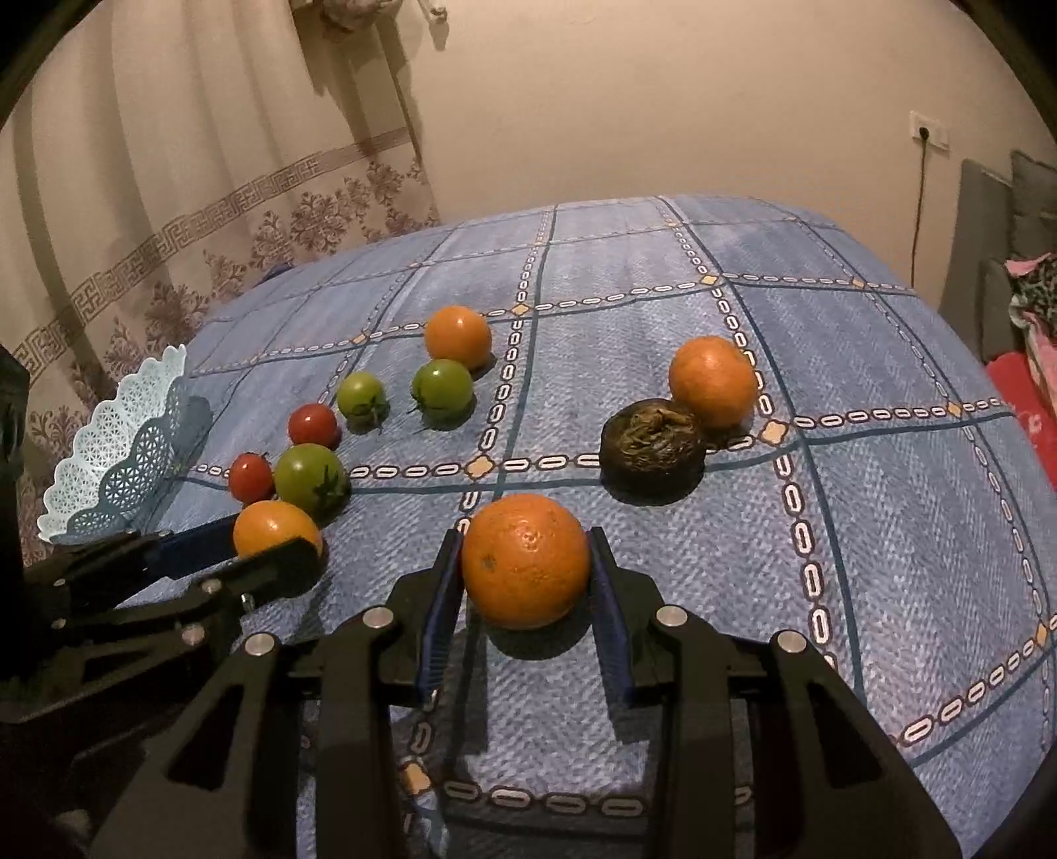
### If you reflected this image in a mirror held along its side edge, would the reflection show the red tomato at pixel column 314, row 425 to the left or right of the shrivelled dark fruit at pixel column 651, row 451?
right

### In image coordinates where x increases rightward, what sign, positive or negative, does the horizontal displacement from the shrivelled dark fruit at pixel column 651, row 451 to the red tomato at pixel column 314, row 425 have?
negative

